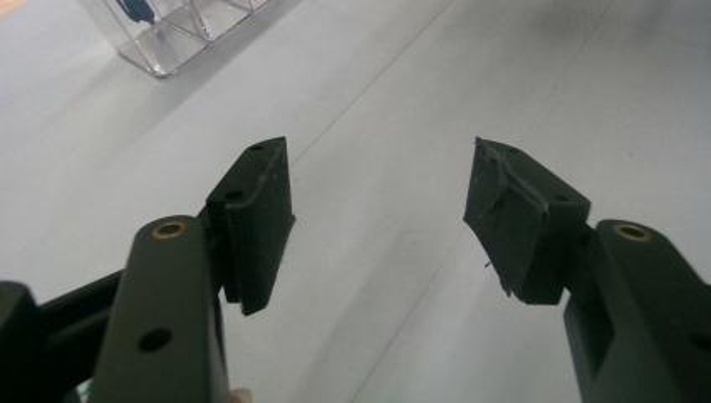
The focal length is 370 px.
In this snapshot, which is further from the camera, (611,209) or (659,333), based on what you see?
(611,209)

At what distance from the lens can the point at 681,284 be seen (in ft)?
0.204

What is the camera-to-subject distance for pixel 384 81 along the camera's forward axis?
221 millimetres

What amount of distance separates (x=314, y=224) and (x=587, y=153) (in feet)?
0.469

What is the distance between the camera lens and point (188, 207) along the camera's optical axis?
0.185 metres

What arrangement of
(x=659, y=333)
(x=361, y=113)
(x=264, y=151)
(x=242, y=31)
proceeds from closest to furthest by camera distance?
(x=659, y=333), (x=264, y=151), (x=361, y=113), (x=242, y=31)

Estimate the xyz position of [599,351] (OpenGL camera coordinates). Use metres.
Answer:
(0.046, -0.029, -0.069)

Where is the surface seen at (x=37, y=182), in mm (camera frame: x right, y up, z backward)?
(-178, 11, -202)

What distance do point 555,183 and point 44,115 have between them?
0.289m

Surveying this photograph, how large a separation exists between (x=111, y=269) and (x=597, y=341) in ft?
0.628

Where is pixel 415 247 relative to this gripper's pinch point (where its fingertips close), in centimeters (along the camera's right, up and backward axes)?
(2.2, -2.5, -5.8)

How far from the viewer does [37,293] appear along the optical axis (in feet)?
0.550

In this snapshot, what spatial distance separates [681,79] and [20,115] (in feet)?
1.312

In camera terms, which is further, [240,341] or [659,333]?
[240,341]

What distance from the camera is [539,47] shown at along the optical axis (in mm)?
227

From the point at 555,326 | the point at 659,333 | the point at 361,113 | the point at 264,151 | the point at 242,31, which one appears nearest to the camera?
the point at 659,333

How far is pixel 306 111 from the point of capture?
8.39 inches

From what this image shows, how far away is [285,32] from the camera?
9.93 inches

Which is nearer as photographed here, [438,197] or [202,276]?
[202,276]

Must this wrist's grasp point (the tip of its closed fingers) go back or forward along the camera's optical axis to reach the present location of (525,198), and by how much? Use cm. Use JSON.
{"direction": "back", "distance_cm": 2.2}

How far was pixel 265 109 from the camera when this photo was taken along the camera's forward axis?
0.216 meters

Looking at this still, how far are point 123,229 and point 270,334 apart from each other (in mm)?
97

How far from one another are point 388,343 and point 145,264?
0.106 m

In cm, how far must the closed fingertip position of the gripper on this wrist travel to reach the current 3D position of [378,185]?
7.6

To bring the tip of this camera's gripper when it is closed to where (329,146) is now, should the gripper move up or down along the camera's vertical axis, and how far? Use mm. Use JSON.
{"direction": "up", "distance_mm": 25}

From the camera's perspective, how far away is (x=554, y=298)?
88 millimetres

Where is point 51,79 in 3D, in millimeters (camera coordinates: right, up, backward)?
(-208, 83, -247)
